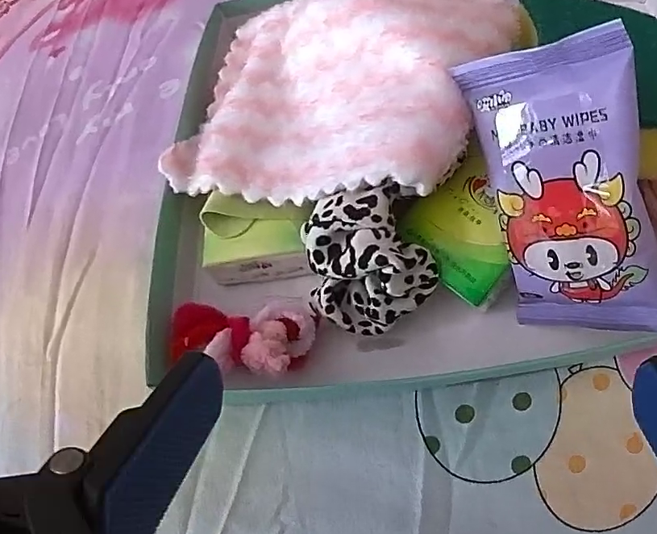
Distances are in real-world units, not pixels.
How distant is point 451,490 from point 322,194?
117mm

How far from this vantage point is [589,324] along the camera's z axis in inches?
6.27

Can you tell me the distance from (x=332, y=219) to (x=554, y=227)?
74 millimetres

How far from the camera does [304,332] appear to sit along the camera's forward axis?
0.185 meters

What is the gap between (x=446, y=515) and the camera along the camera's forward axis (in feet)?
0.530

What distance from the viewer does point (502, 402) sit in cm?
17.5

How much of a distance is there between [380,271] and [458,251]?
0.030 meters

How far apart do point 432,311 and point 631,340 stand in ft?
0.267

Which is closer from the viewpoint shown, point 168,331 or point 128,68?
point 168,331

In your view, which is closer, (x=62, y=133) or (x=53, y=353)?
(x=53, y=353)

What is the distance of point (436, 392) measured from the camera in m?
0.182

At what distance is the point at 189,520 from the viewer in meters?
0.177

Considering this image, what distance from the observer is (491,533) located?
0.155 metres

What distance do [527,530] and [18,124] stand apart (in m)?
0.386

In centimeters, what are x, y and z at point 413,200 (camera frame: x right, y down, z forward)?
(3.1, -2.5, 18.1)

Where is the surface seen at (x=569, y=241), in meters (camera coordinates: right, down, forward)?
(0.075, -0.007, 0.143)

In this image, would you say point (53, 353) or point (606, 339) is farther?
point (53, 353)

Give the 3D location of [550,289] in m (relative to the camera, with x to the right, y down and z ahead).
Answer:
(0.075, 0.009, 0.158)

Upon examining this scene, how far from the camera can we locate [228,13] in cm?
27.6

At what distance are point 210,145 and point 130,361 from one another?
0.335 feet

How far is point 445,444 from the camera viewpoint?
0.173m

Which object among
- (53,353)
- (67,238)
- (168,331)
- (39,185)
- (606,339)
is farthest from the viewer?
(39,185)

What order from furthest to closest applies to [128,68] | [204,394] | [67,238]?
[128,68], [67,238], [204,394]
